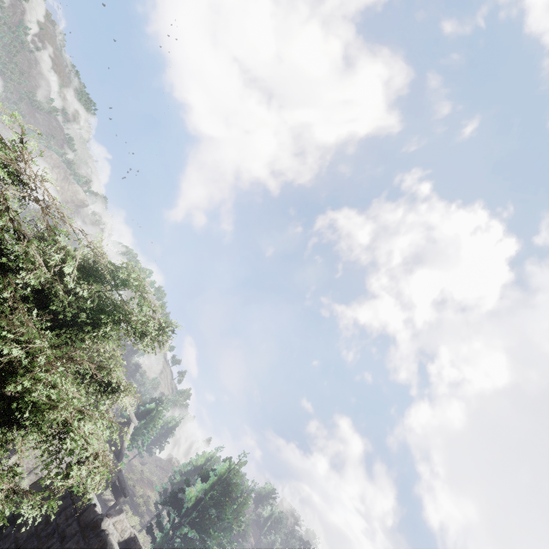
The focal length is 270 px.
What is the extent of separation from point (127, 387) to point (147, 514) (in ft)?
158

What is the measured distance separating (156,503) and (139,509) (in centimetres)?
927

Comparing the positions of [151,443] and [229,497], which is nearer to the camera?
[229,497]

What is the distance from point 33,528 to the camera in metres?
7.14

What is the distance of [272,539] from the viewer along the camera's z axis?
7138cm

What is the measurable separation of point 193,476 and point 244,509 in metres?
11.5

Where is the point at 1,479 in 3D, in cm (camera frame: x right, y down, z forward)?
(-376, 282, 378)

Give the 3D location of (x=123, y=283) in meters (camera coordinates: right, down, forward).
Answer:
(-2.89, 0.17, 5.27)

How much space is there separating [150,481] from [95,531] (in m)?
63.8

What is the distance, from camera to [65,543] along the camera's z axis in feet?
21.5

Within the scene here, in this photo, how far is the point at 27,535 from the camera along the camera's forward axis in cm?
701

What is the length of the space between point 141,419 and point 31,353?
34.8 metres

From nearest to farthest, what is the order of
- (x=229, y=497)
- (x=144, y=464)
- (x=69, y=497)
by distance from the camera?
(x=69, y=497)
(x=229, y=497)
(x=144, y=464)

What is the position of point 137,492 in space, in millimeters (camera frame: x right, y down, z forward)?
(-21495, 34298, 43125)

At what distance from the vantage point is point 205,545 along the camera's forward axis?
18.4 meters

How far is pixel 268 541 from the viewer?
70.7 metres

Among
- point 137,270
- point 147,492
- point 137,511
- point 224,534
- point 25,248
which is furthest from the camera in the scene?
point 147,492

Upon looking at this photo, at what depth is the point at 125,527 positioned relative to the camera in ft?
37.3

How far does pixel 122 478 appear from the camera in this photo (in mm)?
21438

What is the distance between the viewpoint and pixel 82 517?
7.04m

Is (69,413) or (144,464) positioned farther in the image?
(144,464)

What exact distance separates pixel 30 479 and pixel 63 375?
800 inches

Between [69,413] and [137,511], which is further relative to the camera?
[137,511]
